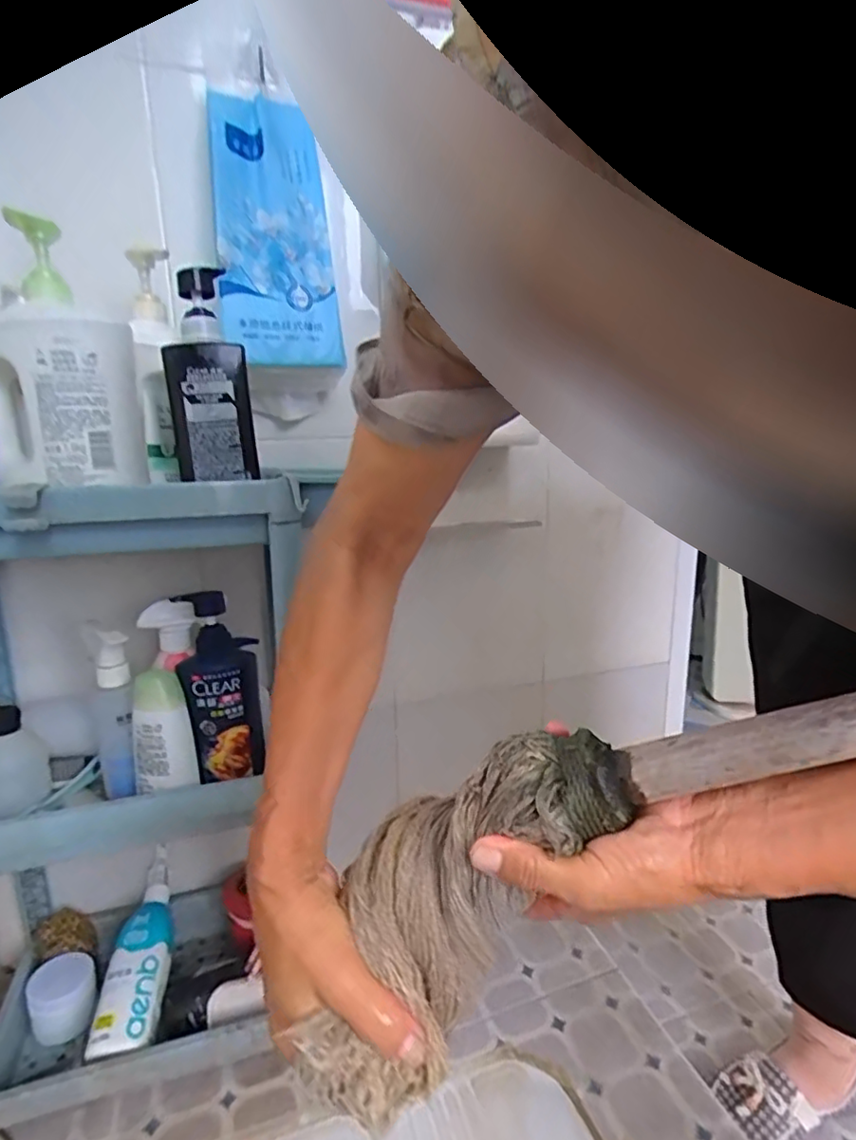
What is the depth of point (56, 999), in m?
0.678
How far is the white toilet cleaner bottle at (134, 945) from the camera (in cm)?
71.0
